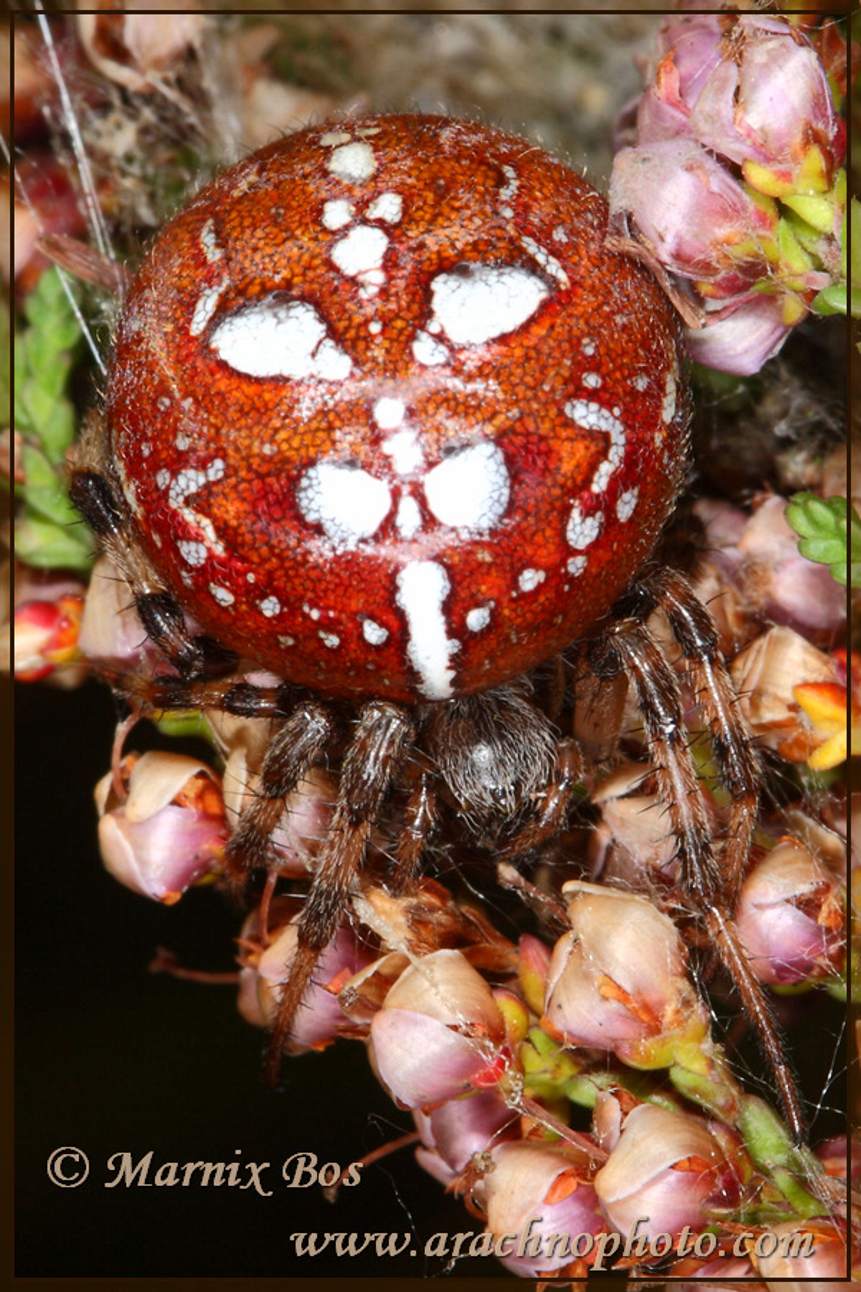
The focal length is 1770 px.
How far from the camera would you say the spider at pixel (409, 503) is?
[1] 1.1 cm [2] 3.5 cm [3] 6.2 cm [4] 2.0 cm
[2] 3.5 cm
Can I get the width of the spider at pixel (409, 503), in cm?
1.2 cm.
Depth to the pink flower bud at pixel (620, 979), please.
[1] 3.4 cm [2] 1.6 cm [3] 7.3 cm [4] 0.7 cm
[1] 3.4 cm
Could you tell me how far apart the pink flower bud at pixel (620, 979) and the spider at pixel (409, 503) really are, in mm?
10 mm.
